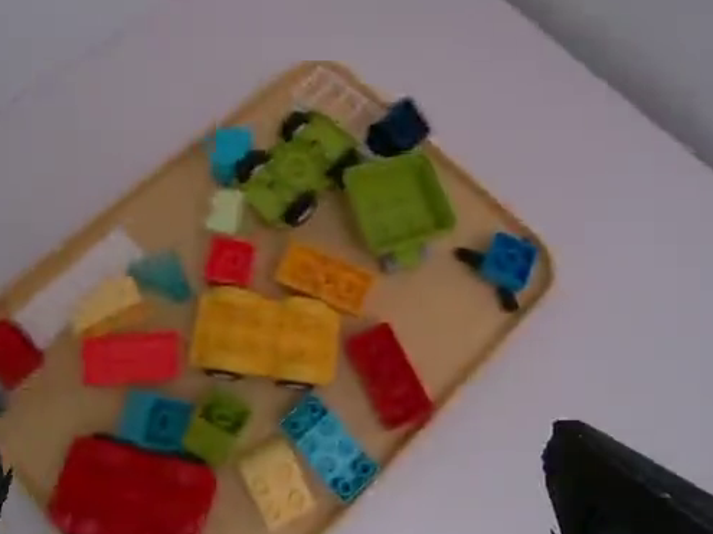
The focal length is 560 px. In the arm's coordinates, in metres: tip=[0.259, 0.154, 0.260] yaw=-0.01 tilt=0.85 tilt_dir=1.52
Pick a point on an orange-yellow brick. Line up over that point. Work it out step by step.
Orange-yellow brick: pixel (327, 277)
Where the gripper would land: (258, 473)
Error right in the image ≈ 0.048 m
Error up in the image ≈ 0.127 m
Image right, in the arm's axes = (cos(yaw), sin(yaw)) = (cos(-0.01), sin(-0.01)) = (1.000, -0.010)
Image up, in the arm's axes = (-sin(yaw), cos(yaw)) = (0.010, 1.000)
Move = error right × image right + error up × image up = 0.048 × (1.000, -0.010) + 0.127 × (0.010, 1.000) = (0.049, 0.127) m
New position = tip + move = (0.259, 0.154) + (0.049, 0.127) = (0.308, 0.281) m
Length of the move = √(0.049² + 0.127²) = 0.136 m
Lined up to begin with (within 0.02 m)? 0.136 ≥ 0.02, so no
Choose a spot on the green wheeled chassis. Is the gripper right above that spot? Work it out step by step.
Green wheeled chassis: pixel (298, 172)
Where the gripper would land: (258, 473)
Error right in the image ≈ 0.029 m
Error up in the image ≈ 0.207 m
Image right, in the arm's axes = (cos(yaw), sin(yaw)) = (cos(-0.01), sin(-0.01)) = (1.000, -0.010)
Image up, in the arm's axes = (-sin(yaw), cos(yaw)) = (0.010, 1.000)
Move = error right × image right + error up × image up = 0.029 × (1.000, -0.010) + 0.207 × (0.010, 1.000) = (0.031, 0.207) m
New position = tip + move = (0.259, 0.154) + (0.031, 0.207) = (0.290, 0.361) m
Length of the move = √(0.031² + 0.207²) = 0.209 m
Lined up (within 0.02 m)? 0.209 ≥ 0.02, so no
